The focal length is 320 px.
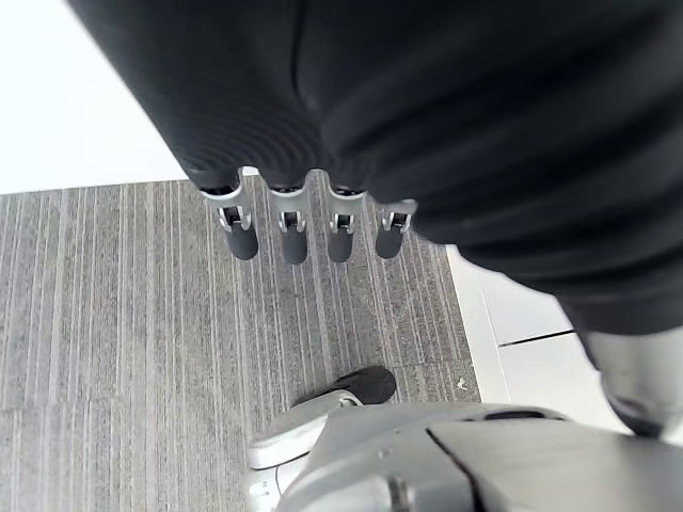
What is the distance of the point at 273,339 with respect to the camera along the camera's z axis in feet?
1.80

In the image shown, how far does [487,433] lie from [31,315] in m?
0.69

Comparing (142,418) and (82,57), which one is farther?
(142,418)

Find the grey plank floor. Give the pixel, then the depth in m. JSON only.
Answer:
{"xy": [128, 320], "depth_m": 0.528}

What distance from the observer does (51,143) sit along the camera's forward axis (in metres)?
0.53

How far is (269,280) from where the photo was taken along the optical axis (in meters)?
0.58

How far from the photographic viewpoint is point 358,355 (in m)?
0.55

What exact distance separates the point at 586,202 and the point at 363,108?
4.3cm

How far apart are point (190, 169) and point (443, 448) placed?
12.2cm

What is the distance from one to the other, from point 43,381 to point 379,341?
524mm

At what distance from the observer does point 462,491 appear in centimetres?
9.0

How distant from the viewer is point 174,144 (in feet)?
0.27

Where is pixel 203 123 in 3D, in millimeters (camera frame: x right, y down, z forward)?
(-33, -32, 72)

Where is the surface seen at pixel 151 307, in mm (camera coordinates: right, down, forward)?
(-333, 70, 538)

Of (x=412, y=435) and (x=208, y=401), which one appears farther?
(x=208, y=401)

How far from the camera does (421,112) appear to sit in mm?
53

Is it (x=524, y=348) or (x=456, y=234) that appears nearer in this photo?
(x=456, y=234)

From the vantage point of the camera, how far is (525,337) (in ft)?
1.41
